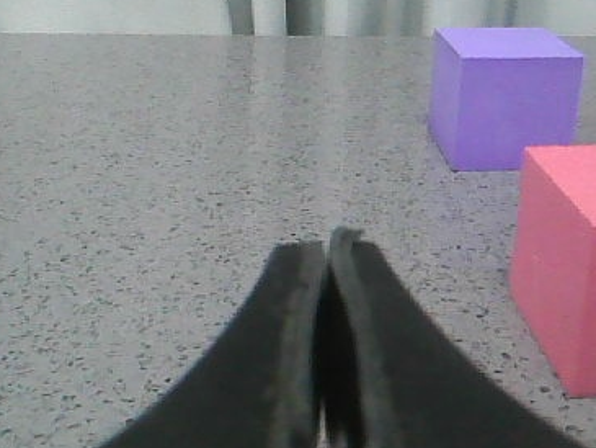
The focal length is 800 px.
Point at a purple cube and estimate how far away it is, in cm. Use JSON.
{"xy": [505, 84], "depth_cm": 39.0}
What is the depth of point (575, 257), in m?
0.241
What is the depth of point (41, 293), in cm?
29.5
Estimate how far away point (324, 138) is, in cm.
44.4
